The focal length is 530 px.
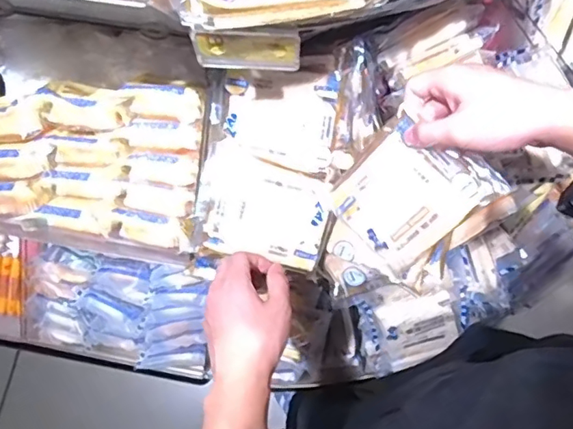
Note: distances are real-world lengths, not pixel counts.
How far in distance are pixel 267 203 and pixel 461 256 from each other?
0.321 m

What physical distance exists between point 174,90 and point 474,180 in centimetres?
32.1

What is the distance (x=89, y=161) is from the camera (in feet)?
2.027

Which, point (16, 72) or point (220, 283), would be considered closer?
point (220, 283)

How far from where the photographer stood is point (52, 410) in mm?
1614

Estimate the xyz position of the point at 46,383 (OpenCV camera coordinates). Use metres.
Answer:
(-0.738, 0.521, 1.618)

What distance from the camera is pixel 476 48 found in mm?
557

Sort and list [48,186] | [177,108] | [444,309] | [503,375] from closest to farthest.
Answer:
1. [503,375]
2. [177,108]
3. [48,186]
4. [444,309]

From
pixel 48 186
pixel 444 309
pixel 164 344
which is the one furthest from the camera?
pixel 164 344

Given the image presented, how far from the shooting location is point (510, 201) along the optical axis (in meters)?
0.578

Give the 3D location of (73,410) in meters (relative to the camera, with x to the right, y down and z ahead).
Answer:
(-0.673, 0.619, 1.660)

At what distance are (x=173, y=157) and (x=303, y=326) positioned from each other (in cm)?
34.2

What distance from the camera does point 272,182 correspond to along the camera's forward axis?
1.746 ft

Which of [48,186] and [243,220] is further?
[48,186]

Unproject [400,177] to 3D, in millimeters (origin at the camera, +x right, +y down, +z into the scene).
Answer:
(103, -33, 475)

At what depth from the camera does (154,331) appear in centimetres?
81.1

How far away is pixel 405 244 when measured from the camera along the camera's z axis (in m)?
0.490

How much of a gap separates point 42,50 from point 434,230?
49.2 centimetres

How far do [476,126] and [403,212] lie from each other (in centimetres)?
10.8

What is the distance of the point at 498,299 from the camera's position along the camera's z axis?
2.452ft

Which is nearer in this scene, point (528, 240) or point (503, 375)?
point (503, 375)

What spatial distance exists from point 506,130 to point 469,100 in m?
0.037

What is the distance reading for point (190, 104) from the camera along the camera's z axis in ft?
1.853
